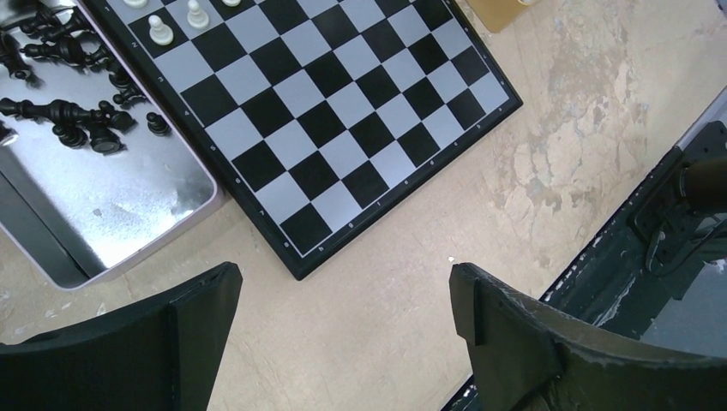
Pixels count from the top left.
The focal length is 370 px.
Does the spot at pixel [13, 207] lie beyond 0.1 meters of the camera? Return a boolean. True
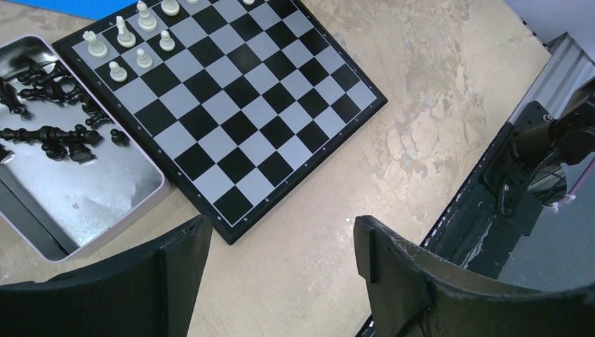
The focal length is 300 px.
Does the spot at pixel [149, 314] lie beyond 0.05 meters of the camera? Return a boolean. True
